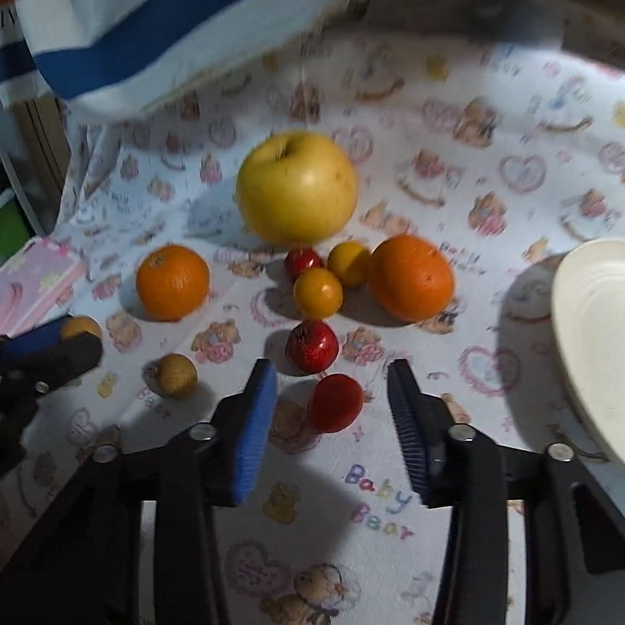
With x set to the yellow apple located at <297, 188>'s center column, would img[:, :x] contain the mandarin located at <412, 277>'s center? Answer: no
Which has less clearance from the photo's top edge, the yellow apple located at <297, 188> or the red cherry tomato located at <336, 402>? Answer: the yellow apple
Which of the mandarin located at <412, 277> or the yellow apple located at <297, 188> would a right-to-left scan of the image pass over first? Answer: the mandarin
